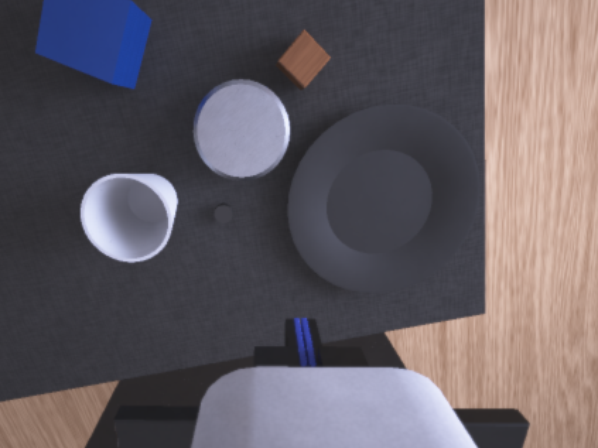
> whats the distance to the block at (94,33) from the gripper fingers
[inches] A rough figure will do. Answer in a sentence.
The straight-line distance between the gripper tips and the block at (94,33) is 11 in.
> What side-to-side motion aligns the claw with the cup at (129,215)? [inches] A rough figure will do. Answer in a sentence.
The side-to-side move that centers the gripper on the cup at (129,215) is 6 in to the left.
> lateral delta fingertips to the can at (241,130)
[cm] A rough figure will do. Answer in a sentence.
Compared with the fingertips, the can at (241,130) sits off to the side by 3 cm to the left.
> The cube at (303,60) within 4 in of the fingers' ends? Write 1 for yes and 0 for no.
0
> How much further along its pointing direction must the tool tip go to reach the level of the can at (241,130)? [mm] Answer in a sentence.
The approach-axis offset between the TCP and the can at (241,130) is 219 mm.
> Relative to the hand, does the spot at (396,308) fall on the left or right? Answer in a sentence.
With respect to the fingers, the spot at (396,308) is located on the right.
